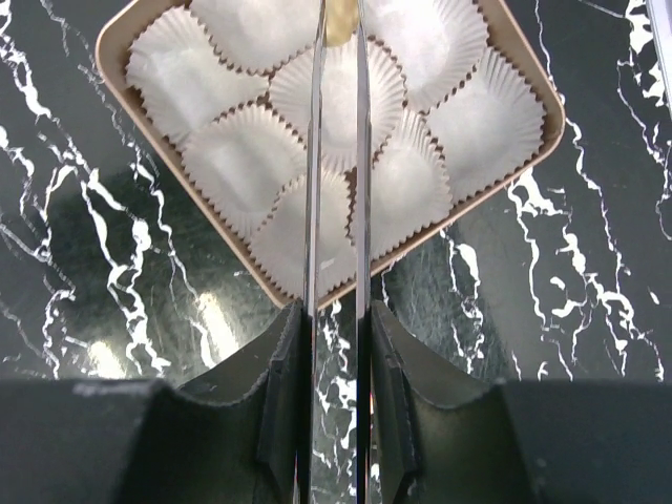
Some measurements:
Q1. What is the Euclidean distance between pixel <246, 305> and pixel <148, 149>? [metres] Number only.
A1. 0.123

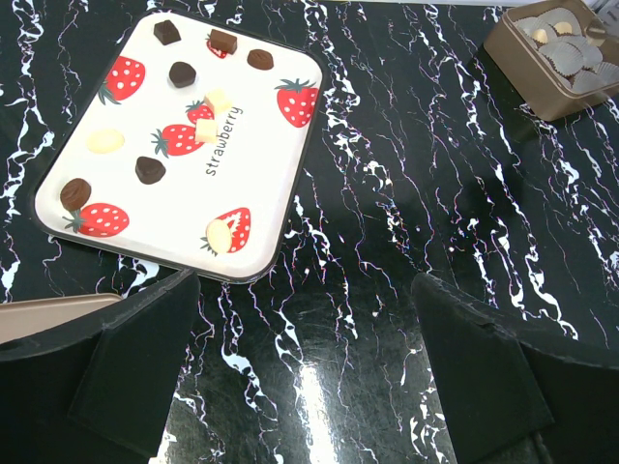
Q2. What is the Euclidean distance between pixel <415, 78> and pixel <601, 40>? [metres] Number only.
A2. 0.356

